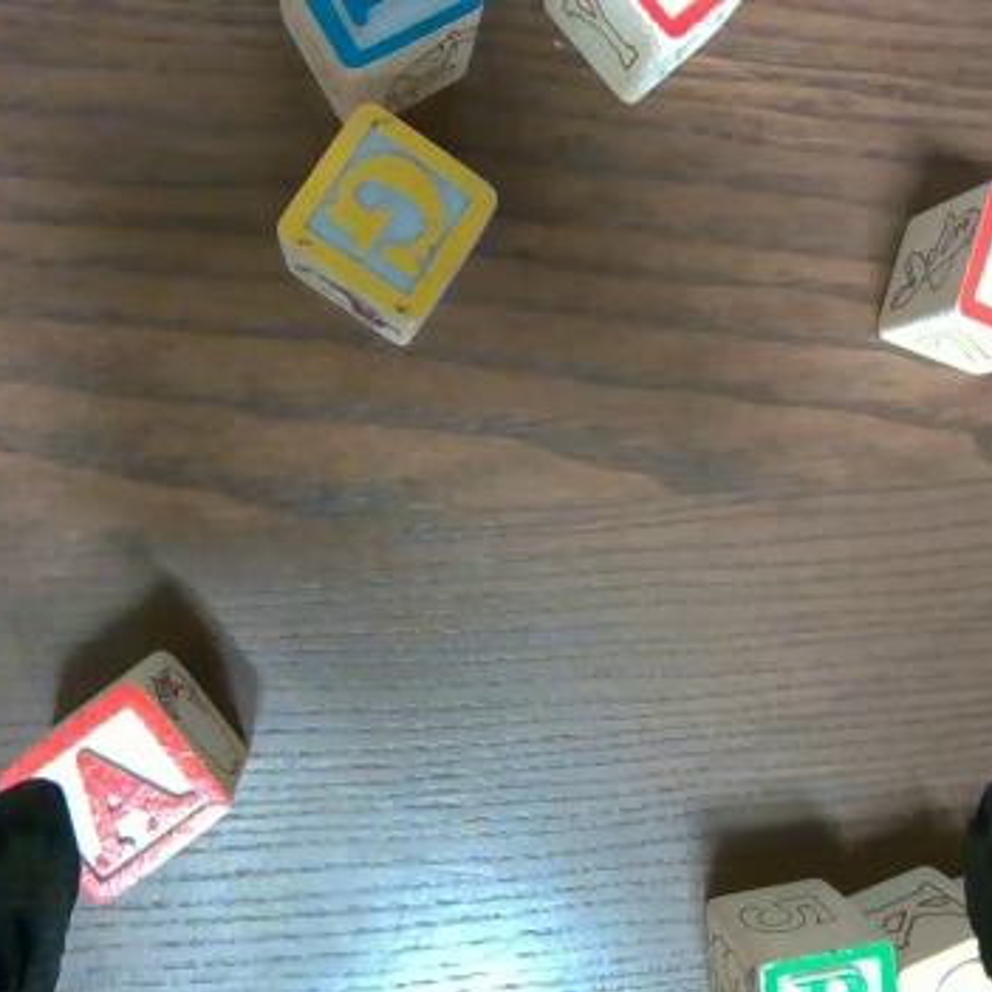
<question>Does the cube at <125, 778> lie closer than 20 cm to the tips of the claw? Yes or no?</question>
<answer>yes</answer>
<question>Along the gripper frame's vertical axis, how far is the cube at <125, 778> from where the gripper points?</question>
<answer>4.1 cm down</answer>
